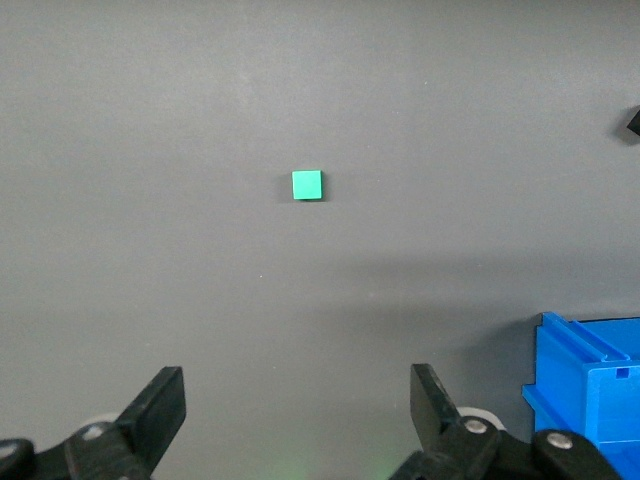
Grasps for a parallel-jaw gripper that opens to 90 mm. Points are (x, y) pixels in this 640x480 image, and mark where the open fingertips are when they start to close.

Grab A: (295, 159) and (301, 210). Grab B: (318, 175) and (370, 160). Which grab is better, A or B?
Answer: A

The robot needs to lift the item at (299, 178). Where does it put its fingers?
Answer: [[287, 184], [328, 184]]

